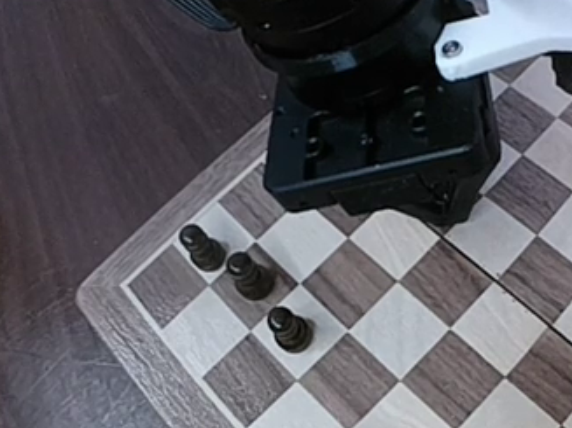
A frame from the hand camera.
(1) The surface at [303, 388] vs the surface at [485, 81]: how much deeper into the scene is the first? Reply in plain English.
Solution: By about 68 millimeters.
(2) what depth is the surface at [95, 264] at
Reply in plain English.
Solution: 320 millimeters.
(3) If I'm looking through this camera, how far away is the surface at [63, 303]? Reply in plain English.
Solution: It's 314 millimeters away.
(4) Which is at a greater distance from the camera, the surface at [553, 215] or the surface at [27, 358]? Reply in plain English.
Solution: Looks like the surface at [27, 358].
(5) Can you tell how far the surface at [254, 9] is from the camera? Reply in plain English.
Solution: The surface at [254, 9] sits about 143 millimeters away.
